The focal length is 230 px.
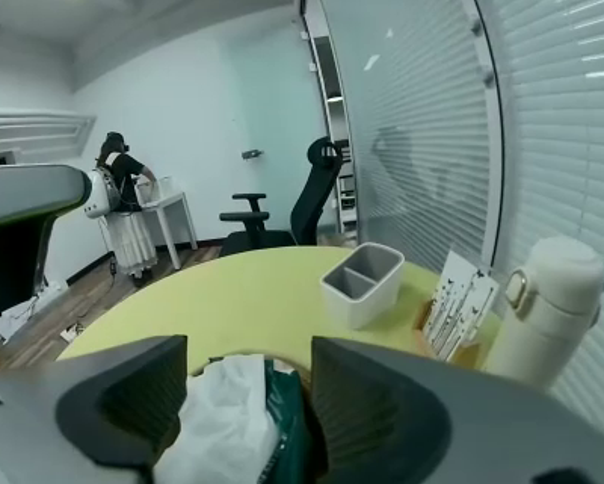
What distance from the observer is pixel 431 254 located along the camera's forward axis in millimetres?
680

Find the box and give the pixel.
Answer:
[286,457]

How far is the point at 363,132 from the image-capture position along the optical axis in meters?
1.083

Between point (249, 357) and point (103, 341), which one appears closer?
point (249, 357)

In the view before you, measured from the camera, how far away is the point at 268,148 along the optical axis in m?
2.103

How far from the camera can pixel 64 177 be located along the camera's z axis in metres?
0.078

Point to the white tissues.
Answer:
(222, 448)

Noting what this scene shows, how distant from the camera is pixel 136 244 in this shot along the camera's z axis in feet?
5.622

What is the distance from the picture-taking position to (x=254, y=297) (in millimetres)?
449

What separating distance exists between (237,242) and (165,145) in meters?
1.635

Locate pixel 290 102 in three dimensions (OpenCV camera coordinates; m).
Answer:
(-0.058, -1.344, 1.958)

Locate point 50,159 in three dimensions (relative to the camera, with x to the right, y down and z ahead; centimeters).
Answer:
(-280.6, -92.4, 144.9)

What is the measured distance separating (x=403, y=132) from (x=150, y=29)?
9.570 feet

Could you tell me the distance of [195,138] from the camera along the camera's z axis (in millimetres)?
2011

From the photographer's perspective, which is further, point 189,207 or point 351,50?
point 189,207

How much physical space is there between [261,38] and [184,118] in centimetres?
115.1

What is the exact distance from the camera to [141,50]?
1579 millimetres

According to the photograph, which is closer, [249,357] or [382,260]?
[249,357]

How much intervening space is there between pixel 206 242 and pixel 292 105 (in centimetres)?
175.9
